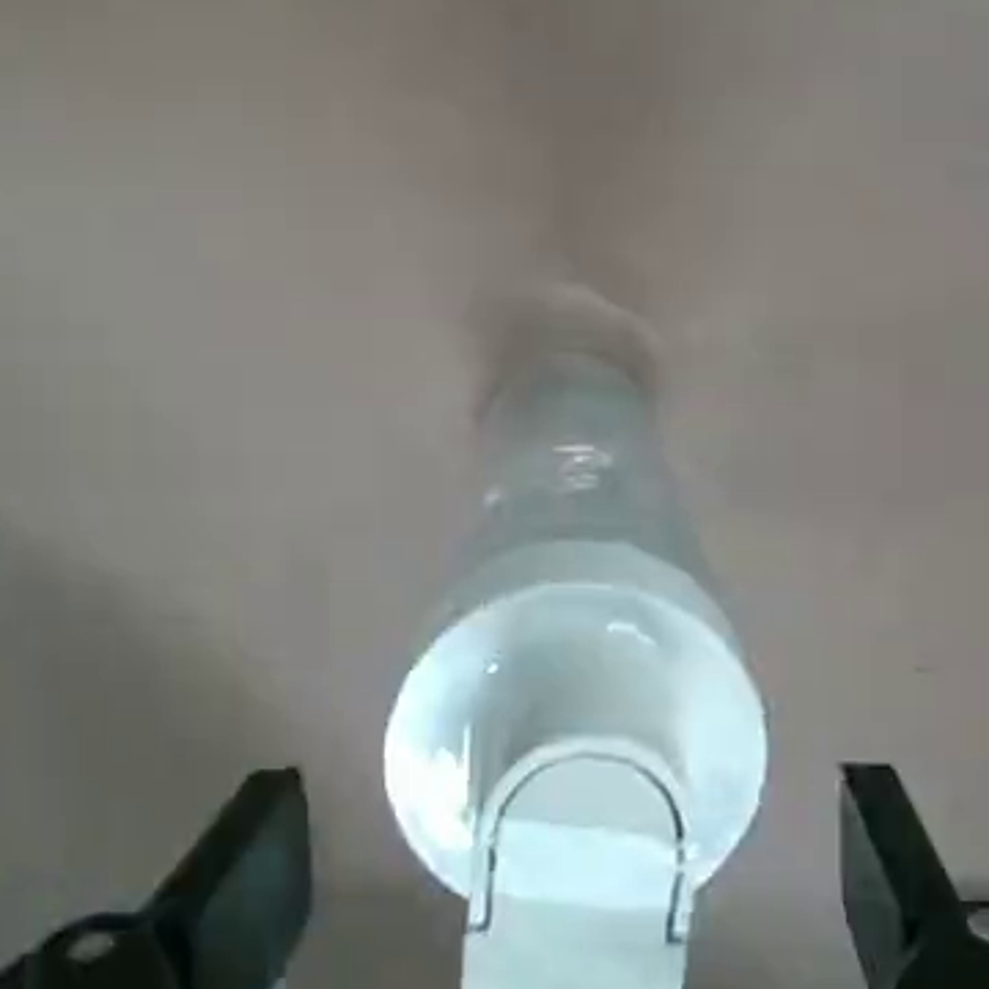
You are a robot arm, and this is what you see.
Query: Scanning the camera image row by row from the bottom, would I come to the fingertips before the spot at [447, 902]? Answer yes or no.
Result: no
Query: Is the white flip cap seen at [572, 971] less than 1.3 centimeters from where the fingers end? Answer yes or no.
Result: no
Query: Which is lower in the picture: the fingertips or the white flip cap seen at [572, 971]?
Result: the white flip cap seen at [572, 971]
